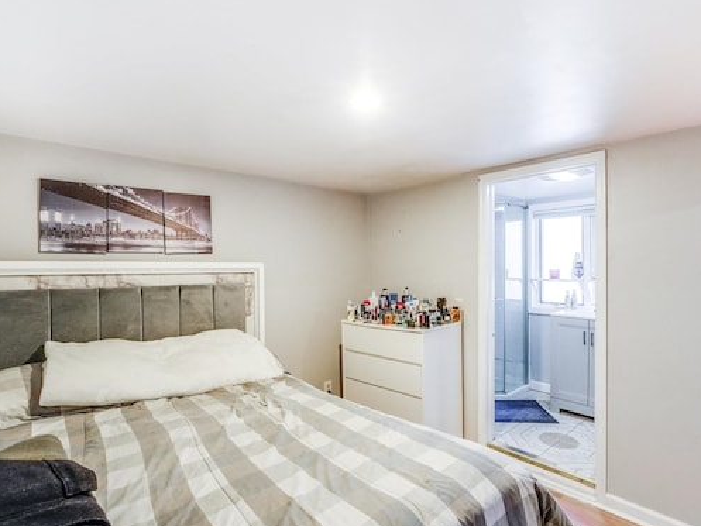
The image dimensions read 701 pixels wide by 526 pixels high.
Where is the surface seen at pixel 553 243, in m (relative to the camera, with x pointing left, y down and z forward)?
(-2.37, -0.23, 4.23)

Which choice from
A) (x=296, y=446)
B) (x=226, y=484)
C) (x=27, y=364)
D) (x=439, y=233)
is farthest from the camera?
(x=439, y=233)

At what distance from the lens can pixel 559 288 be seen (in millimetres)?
4187

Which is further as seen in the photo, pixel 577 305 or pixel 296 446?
pixel 577 305

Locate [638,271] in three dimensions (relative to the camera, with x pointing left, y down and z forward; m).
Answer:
(-1.67, 0.05, 2.06)

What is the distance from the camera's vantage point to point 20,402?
181cm

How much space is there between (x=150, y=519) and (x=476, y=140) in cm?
223

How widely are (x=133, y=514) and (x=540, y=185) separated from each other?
3.68 m

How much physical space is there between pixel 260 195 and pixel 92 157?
110 cm

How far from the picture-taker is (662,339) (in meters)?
1.97

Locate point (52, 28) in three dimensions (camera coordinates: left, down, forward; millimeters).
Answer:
(917, -726, 1275)

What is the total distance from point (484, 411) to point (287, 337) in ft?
5.66

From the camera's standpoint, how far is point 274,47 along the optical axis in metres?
1.32

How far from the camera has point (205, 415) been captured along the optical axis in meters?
1.84

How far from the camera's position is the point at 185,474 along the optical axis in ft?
4.39

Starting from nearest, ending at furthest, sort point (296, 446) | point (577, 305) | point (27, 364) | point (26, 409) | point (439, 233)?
point (296, 446) → point (26, 409) → point (27, 364) → point (439, 233) → point (577, 305)

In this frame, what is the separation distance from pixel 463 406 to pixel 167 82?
2865 mm

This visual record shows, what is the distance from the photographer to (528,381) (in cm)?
426

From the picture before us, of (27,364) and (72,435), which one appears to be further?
(27,364)

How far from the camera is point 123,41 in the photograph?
1.33 metres

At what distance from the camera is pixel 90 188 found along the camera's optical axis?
8.11ft

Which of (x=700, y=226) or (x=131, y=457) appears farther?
(x=700, y=226)

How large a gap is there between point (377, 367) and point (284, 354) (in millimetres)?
824
